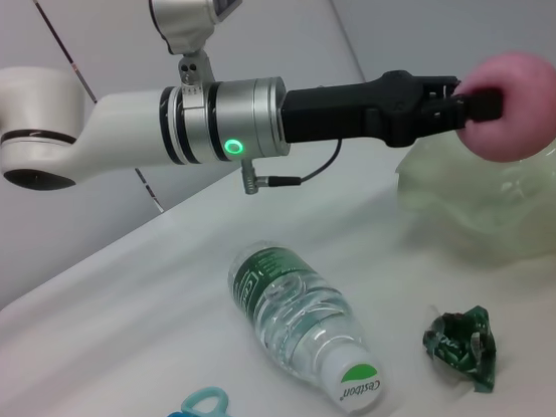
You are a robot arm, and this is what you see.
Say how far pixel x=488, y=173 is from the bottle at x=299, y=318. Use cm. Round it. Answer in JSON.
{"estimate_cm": 23}
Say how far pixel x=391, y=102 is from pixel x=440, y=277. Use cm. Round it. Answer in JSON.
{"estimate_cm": 13}
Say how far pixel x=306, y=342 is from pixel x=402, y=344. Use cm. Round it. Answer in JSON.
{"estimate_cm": 7}
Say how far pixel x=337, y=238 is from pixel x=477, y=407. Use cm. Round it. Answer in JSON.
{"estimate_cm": 25}
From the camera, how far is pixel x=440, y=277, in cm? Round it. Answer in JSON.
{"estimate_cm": 43}
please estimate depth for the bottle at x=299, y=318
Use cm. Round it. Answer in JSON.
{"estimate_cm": 36}
